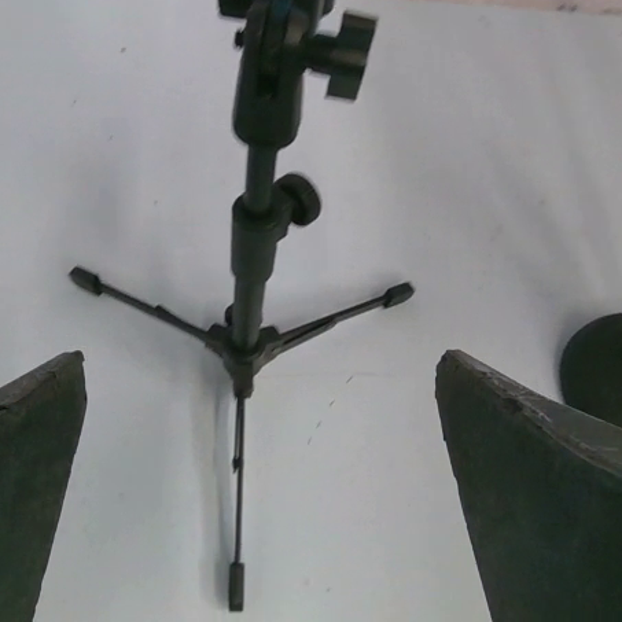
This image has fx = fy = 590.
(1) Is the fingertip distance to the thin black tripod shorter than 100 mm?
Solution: Yes
